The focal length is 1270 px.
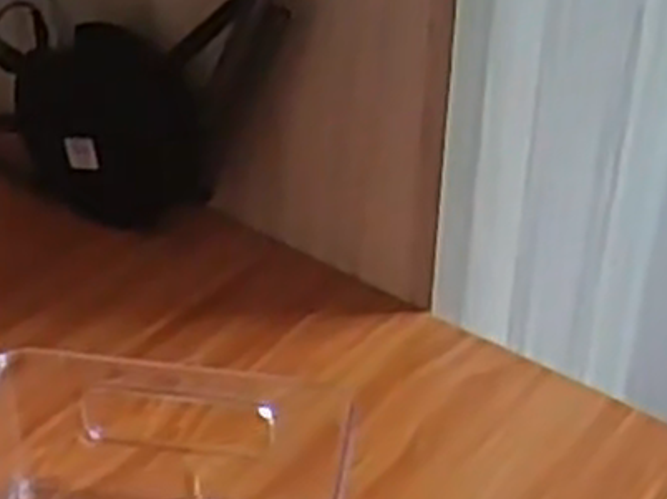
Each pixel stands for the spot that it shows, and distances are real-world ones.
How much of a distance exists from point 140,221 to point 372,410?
0.642 ft

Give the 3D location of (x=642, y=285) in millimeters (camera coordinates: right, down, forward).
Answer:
(227, 27, 961)

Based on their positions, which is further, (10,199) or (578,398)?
(10,199)

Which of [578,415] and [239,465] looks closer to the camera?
[239,465]

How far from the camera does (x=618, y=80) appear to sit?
77.5cm

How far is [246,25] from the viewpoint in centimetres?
62.4

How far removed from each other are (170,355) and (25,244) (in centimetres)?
12.1

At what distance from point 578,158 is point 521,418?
21.8cm

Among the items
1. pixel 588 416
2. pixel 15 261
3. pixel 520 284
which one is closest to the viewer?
pixel 588 416

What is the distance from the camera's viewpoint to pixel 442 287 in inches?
26.97

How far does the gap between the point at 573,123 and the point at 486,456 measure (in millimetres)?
241

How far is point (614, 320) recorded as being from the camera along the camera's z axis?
93.9 cm

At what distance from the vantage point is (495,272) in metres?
0.733

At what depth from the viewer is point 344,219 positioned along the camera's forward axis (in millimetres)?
691

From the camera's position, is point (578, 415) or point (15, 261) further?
point (15, 261)

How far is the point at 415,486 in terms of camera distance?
1.879 ft

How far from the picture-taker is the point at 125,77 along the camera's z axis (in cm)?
69.8

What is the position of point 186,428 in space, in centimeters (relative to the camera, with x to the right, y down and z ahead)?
(-6.9, 8.4, 59.3)

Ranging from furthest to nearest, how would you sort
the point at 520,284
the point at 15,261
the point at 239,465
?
the point at 520,284 → the point at 15,261 → the point at 239,465

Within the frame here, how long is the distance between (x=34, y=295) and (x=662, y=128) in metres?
0.434

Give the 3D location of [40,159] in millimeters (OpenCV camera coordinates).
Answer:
(-170, -52, 727)

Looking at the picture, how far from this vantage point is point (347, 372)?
24.64 inches

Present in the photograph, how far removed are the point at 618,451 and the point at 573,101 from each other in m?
0.223
